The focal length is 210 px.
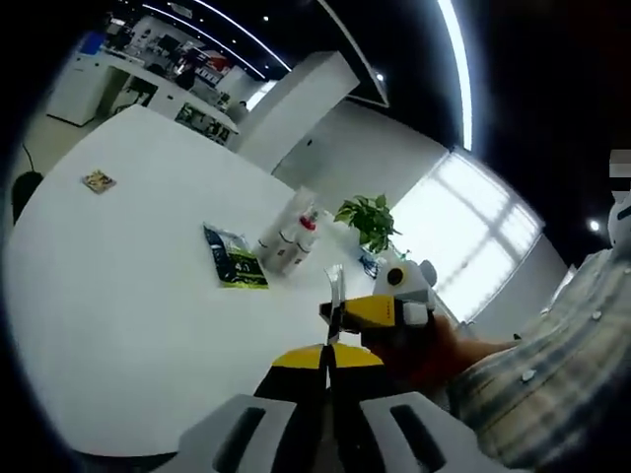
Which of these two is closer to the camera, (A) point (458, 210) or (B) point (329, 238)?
(B) point (329, 238)

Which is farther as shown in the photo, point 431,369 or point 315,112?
point 315,112

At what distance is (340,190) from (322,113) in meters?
1.211

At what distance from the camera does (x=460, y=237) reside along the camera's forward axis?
2139mm

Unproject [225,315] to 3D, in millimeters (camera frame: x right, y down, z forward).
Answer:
(-144, 95, 264)

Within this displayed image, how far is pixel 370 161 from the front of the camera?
2.806 meters

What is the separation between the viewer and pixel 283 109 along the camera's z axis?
226.9 cm

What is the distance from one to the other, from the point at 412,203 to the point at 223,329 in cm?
266.3

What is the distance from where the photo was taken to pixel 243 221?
1.705 feet

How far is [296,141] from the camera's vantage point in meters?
2.756

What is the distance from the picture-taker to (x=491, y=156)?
1.908m

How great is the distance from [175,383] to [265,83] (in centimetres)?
666.2

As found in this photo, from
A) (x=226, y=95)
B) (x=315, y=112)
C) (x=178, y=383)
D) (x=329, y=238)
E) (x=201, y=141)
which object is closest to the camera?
(x=178, y=383)

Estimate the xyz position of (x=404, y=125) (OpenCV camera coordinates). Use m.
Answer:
(1.216, -1.898, 2.627)

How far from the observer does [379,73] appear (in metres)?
2.009

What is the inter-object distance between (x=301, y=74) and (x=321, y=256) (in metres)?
2.769

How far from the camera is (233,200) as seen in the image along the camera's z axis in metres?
0.567

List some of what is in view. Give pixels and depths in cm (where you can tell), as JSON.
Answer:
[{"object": "thin clear sachet", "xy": [335, 291]}, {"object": "potted plant", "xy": [370, 217], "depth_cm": 116.5}, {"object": "white table", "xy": [118, 286]}]
